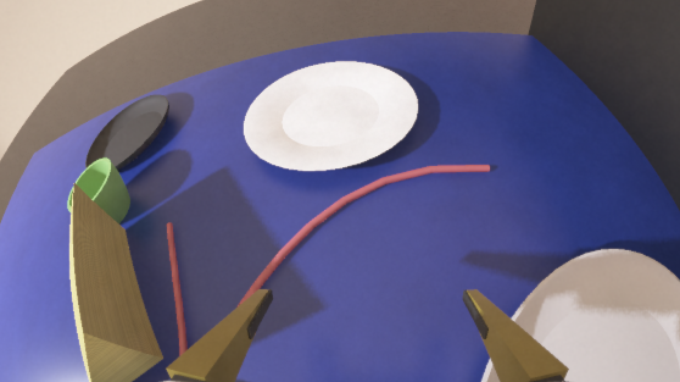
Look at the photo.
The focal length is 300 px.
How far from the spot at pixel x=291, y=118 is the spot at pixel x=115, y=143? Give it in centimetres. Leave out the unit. 28.9
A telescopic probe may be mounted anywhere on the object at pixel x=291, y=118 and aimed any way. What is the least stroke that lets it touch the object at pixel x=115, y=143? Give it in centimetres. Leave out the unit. 12.7
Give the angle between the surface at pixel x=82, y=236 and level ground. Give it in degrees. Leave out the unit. 90
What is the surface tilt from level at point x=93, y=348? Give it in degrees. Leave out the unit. 90
